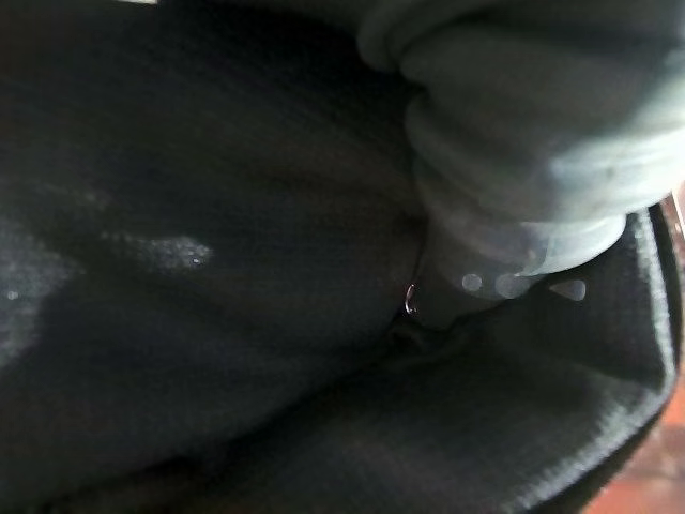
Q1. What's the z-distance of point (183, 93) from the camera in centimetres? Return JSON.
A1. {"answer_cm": 6.5}

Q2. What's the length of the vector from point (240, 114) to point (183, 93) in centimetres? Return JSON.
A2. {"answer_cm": 1.1}

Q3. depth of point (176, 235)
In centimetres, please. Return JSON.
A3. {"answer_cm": 7.0}

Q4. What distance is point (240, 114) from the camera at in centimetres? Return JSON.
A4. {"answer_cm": 6.8}

